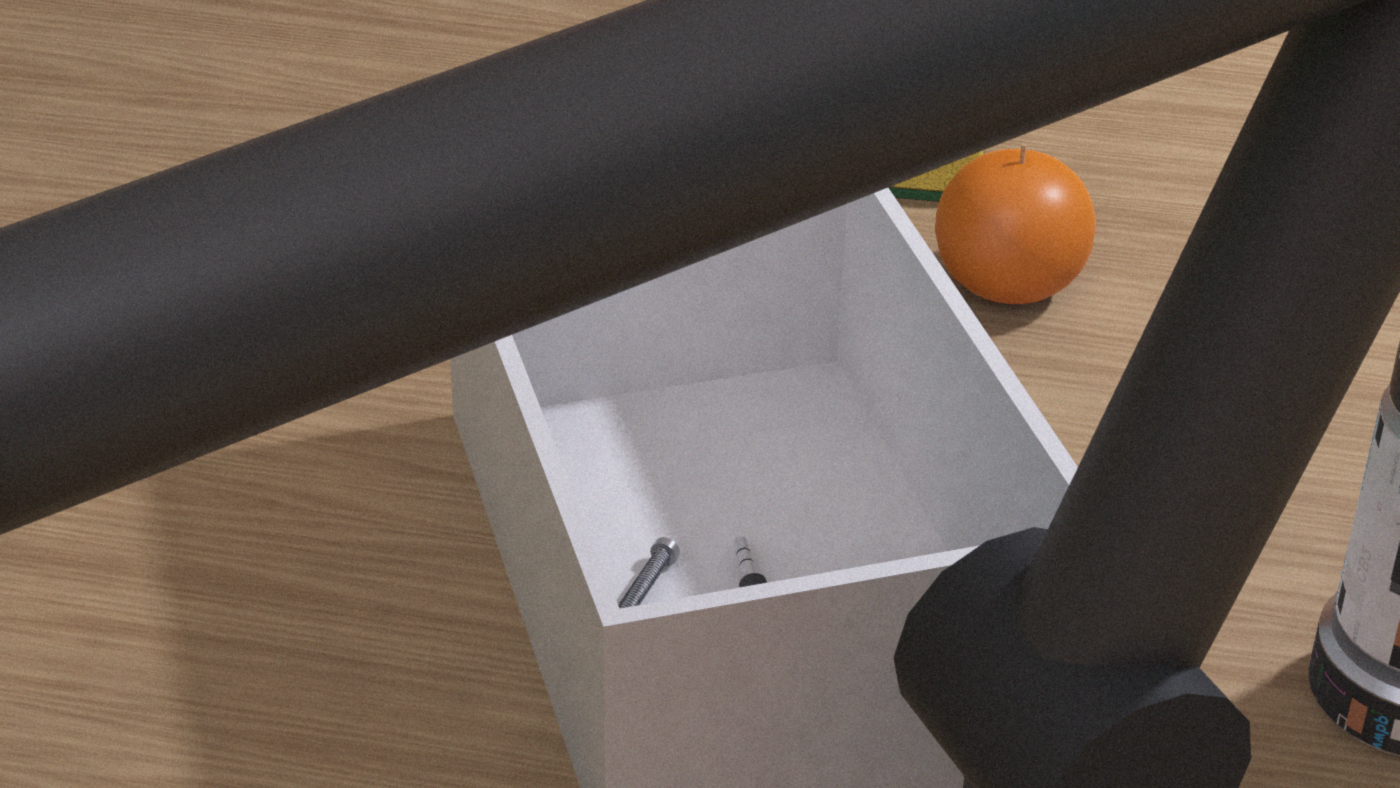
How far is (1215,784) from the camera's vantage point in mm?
761

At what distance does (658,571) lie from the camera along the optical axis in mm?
1035

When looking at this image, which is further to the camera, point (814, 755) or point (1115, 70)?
point (814, 755)

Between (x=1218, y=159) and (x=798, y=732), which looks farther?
(x=1218, y=159)

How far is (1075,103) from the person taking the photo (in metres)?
0.592

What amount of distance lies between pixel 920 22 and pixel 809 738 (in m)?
0.406

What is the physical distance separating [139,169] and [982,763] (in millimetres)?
741

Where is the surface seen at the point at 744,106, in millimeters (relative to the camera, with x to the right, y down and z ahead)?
(10, -66, 546)

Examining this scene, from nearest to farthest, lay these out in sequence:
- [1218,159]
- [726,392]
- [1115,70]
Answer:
[1115,70] < [726,392] < [1218,159]

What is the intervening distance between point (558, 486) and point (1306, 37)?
35.3 centimetres

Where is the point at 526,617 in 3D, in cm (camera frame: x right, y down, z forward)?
(-7.4, 9.5, 101.3)

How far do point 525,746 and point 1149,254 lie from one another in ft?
1.608

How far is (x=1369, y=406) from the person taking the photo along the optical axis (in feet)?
3.810

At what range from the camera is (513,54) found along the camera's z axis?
0.548m

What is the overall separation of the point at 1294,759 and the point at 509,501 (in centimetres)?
34.1

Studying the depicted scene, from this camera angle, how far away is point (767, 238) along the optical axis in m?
1.126

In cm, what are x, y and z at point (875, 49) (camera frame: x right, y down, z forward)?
(4.1, -8.1, 55.6)

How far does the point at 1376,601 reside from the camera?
3.087 feet

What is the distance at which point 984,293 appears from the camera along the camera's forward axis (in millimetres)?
1209

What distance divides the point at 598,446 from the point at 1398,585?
0.377 meters

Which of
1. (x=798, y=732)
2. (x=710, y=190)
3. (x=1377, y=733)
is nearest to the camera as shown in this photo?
(x=710, y=190)

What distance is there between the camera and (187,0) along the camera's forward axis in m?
1.497

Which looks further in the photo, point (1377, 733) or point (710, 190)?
point (1377, 733)
